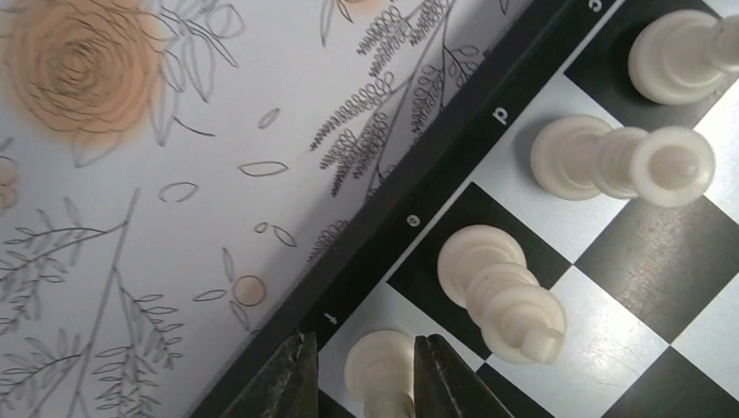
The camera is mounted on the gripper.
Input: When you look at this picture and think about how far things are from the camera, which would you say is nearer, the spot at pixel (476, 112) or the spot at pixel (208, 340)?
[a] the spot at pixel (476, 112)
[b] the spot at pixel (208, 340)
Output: [a] the spot at pixel (476, 112)
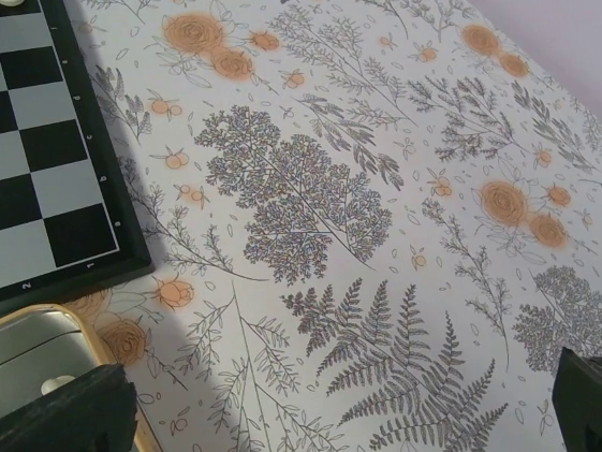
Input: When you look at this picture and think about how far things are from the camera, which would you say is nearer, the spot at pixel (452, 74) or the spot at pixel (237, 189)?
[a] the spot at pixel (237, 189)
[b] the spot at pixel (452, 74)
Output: [a] the spot at pixel (237, 189)
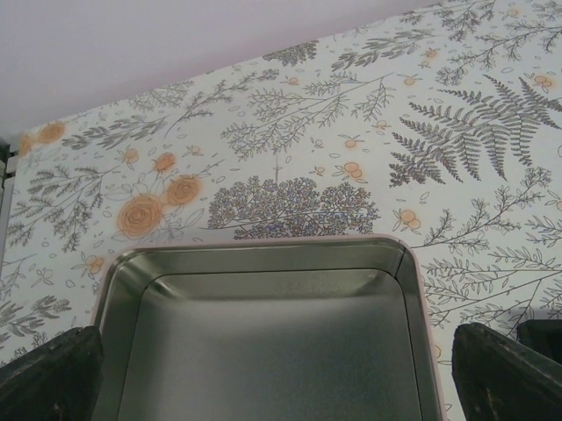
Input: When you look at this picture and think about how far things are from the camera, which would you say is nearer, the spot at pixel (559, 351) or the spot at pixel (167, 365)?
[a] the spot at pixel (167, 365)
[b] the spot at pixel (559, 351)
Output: [b] the spot at pixel (559, 351)
